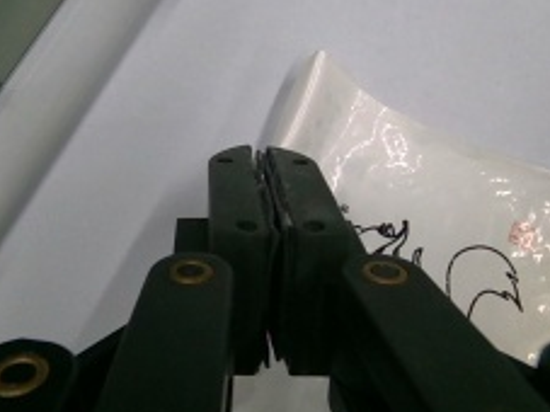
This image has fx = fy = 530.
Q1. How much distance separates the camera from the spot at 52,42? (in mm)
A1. about 121 millimetres

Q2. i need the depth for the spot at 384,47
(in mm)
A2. about 134 millimetres

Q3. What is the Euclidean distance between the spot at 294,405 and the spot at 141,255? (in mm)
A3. about 44 millimetres

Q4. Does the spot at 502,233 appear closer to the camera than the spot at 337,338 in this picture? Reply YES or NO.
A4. NO

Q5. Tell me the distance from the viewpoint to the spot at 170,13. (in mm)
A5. about 128 millimetres

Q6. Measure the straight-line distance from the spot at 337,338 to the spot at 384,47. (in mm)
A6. about 82 millimetres

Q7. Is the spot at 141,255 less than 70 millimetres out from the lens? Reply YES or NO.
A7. NO

